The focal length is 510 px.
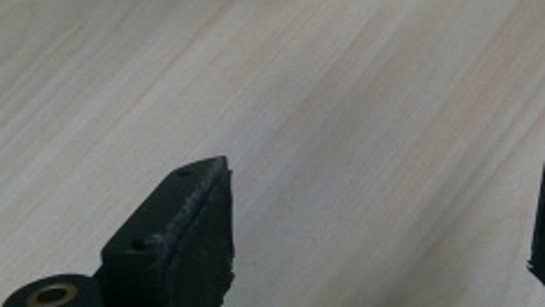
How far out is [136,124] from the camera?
174 millimetres

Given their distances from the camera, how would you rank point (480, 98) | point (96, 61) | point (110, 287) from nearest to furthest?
point (110, 287) < point (480, 98) < point (96, 61)

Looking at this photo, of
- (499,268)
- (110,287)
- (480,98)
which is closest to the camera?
(110,287)

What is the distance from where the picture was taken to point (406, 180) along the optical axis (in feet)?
0.501

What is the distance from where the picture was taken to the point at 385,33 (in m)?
0.173

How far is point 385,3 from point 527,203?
0.085 metres

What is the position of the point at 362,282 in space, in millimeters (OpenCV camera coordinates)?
(26, 37, 144)

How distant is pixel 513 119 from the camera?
0.155 m

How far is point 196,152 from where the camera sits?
167 mm

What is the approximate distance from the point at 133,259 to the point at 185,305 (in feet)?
0.039

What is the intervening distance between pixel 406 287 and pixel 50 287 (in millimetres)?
99

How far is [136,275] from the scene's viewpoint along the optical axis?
0.071m

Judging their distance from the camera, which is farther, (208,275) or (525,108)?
(525,108)

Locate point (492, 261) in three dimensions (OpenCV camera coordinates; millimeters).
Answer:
(64, 32, 140)

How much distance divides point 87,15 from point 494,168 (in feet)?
0.503

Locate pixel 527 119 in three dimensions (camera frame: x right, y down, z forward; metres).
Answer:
(0.083, -0.011, 0.154)

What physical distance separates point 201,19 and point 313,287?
0.337 ft

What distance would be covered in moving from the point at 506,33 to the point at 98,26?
145 millimetres

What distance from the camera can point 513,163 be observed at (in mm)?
150

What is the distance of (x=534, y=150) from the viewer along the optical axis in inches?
5.91

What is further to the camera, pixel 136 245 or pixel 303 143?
pixel 303 143

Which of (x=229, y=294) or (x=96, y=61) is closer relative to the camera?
(x=229, y=294)

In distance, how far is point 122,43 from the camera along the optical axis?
188mm
